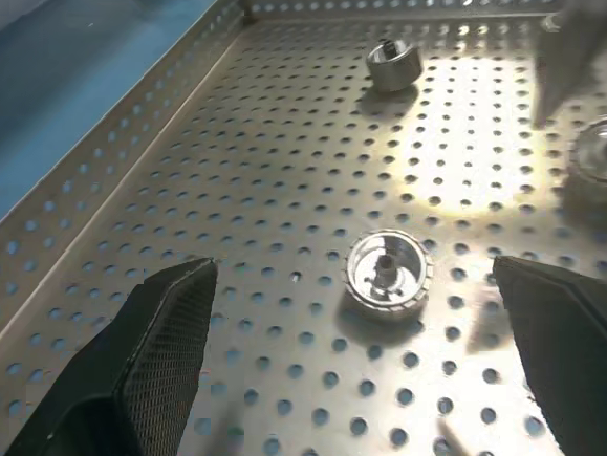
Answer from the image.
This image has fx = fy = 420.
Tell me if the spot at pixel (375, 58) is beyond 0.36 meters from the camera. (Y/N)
N
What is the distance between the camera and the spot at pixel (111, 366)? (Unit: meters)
0.061 meters
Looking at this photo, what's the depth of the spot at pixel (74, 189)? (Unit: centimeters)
24.9 centimeters
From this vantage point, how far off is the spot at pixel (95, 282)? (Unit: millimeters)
221 millimeters
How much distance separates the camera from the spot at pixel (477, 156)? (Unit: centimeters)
22.9 centimeters
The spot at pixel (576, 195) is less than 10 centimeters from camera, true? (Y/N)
N
